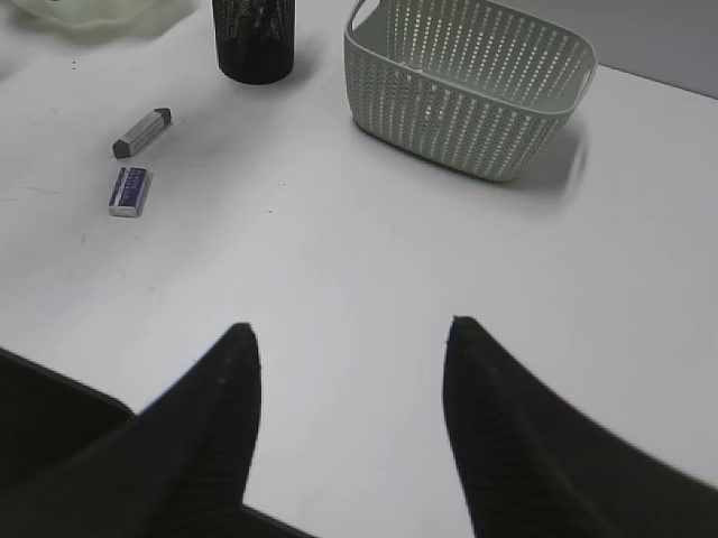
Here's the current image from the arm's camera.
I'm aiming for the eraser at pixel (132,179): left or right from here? left
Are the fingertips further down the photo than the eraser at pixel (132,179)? yes
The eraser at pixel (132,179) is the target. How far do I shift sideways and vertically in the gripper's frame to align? left: 17 centimeters, down: 6 centimeters
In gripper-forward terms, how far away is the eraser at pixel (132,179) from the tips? 33 centimeters
